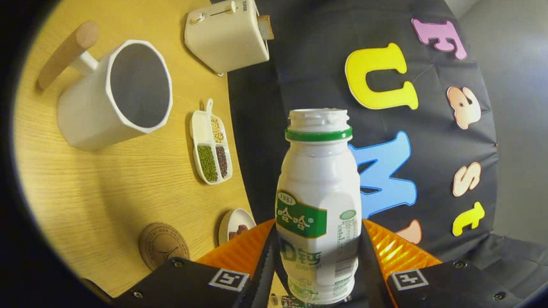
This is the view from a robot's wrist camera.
Quick one: pixel (160, 207) nearer the lens than pixel (474, 22)? True or false?
Answer:
True.
Find a small white saucer and give the pixel.
Answer:
(235, 225)
Is a round brown coaster in the frame? True or false?
Answer:
True.
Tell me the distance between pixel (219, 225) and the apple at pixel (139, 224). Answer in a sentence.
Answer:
This photo doesn't show any apple.
what depth is pixel (328, 233) at
Answer in a sentence.
Answer:
The camera is separated from pixel (328, 233) by 102 millimeters.
